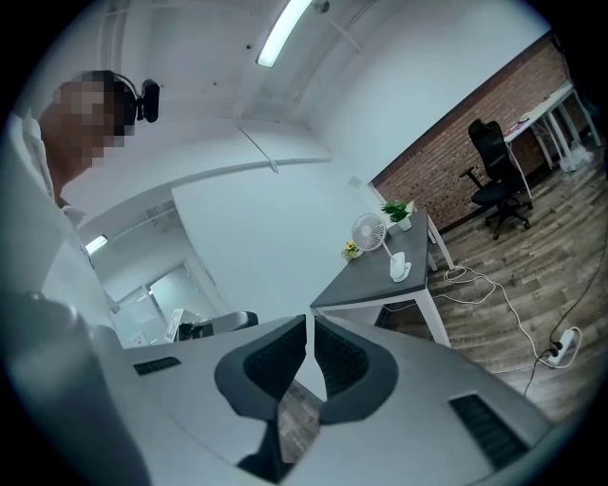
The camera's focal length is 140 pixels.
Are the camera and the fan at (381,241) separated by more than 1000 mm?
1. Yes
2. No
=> 2.
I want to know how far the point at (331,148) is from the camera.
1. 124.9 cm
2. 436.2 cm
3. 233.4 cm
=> 3.
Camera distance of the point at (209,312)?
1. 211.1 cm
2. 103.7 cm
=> 1.
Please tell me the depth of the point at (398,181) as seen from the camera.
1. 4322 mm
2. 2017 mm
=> 2.
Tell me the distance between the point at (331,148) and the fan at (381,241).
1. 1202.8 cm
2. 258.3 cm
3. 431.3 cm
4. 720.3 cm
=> 2.
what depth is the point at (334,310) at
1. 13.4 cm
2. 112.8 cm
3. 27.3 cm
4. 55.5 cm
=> 2.
